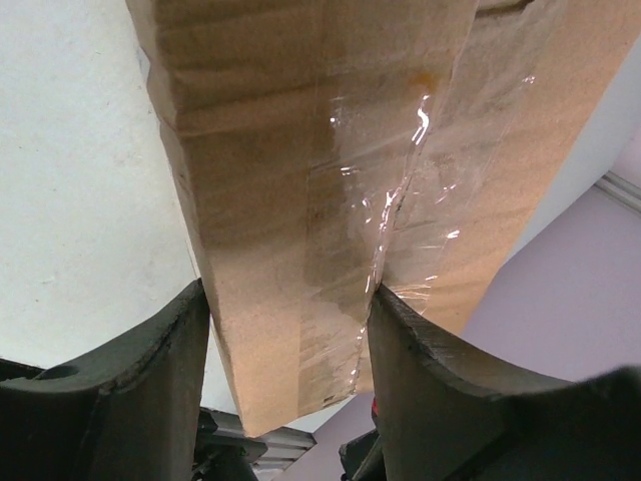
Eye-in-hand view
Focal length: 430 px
From where the picture was taken, the spot at pixel 195,67 is about 6.6 centimetres away.
The camera sees the spot at pixel 356,48 at a depth of 7.4 centimetres.
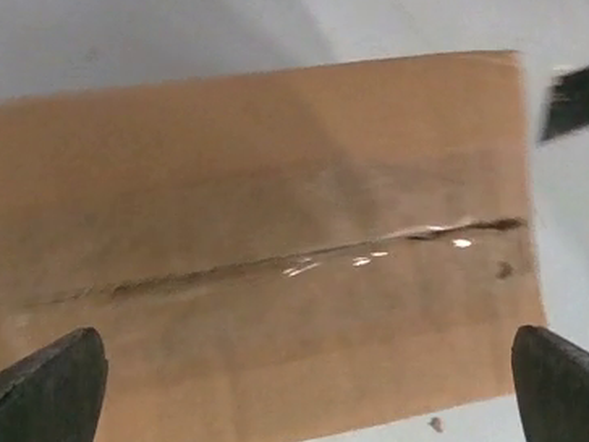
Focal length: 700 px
From where the picture was taken, the spot at pixel 99,225 is about 17.3 centimetres away.
The camera sees the spot at pixel 381,306 at a depth of 18.9 centimetres.
